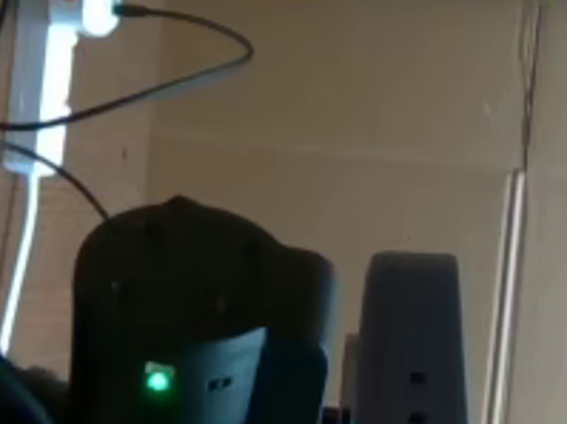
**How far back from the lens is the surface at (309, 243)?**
About 1114 mm from the camera.

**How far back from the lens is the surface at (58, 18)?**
About 649 mm from the camera.

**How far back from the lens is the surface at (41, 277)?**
About 754 mm from the camera.

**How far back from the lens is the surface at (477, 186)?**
About 1103 mm from the camera.

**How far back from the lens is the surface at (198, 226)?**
About 258 mm from the camera.

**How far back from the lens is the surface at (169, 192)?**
About 1121 mm from the camera.

